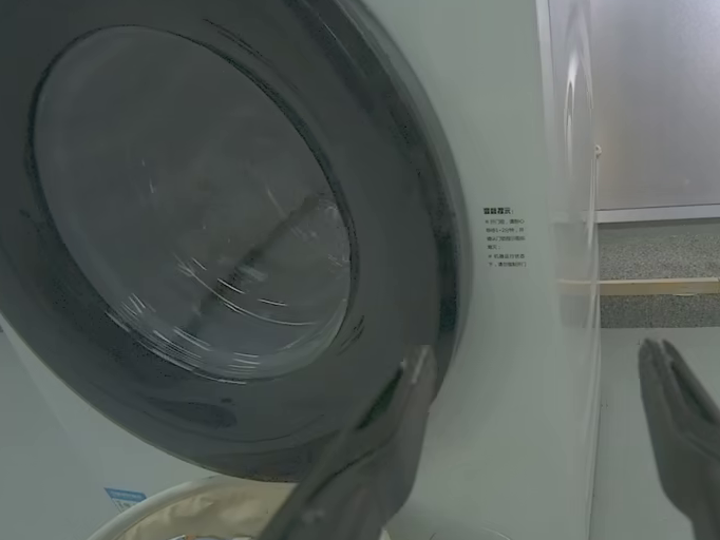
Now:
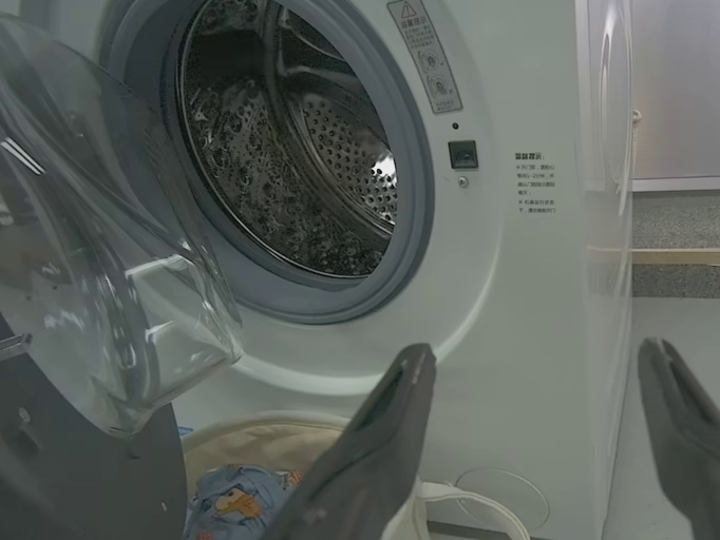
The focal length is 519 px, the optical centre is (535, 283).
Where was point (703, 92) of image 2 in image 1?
[661, 125]
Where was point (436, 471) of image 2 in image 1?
[409, 535]
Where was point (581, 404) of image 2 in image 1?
[557, 455]
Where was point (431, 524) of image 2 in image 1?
out of view
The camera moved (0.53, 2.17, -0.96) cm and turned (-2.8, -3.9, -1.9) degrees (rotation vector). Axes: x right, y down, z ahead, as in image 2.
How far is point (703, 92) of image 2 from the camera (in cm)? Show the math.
Match in image 1: (661, 125)
Lens distortion: small
Without the rotation = (661, 125) rotated by (2.8, 3.9, 1.9) degrees = (707, 98)
Shift in y = 98 - 92 = 6 px, too small to triangulate
Depth by eye ~ 128.4 cm
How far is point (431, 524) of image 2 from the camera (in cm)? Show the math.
Match in image 1: out of view, so can't triangulate
Depth by eye ~ 63.8 cm
